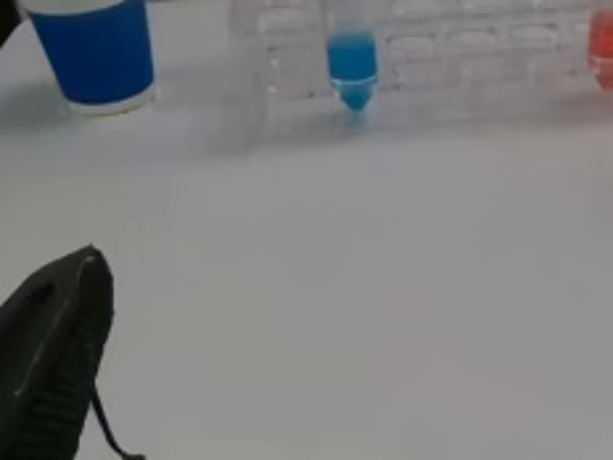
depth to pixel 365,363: 34 centimeters
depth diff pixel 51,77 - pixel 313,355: 25 centimeters
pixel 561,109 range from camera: 49 centimeters
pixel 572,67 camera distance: 48 centimeters
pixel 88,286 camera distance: 11 centimeters
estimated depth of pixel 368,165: 47 centimeters
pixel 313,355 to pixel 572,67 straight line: 24 centimeters
